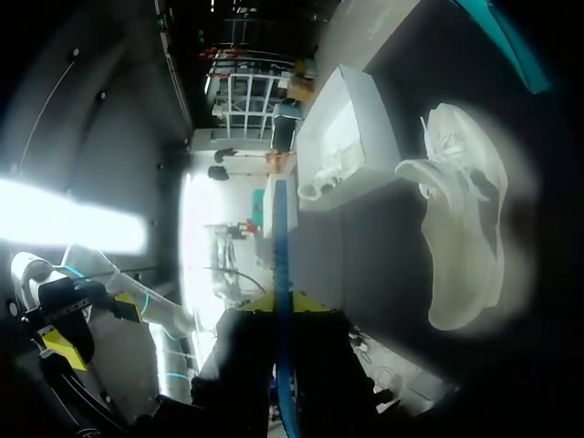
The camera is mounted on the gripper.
how far away is the spot at (350, 180) from the camera in this shot
1: 35.5 centimeters
2: 56.9 centimeters
1
So how far away from us is the spot at (424, 323) in this picture?
1: 11.3 centimeters
2: 24.0 centimeters
3: 5.3 centimeters
2
Estimate depth: the spot at (414, 240).
1: 29.3 centimeters
2: 62.8 centimeters
3: 6.4 centimeters
4: 13.6 centimeters
1
What is the distance between the camera and the spot at (422, 87)?
1: 22.2 centimeters
2: 41.7 centimeters
3: 11.9 centimeters
4: 6.3 centimeters
1
the camera and the spot at (287, 86) more than 110 centimeters apart?
1: Yes
2: No
1
The spot at (276, 64) and the spot at (424, 323): distance?
1: 686.1 centimeters
2: 358.3 centimeters
2
If I'm looking through this camera, how far away is the spot at (130, 142)?
1: 237.3 centimeters
2: 46.8 centimeters
3: 80.4 centimeters
4: 138.1 centimeters
1
How far does the camera sit from the spot at (276, 64)?
1: 123.8 centimeters
2: 485.0 centimeters
3: 960.0 centimeters
4: 245.0 centimeters
4
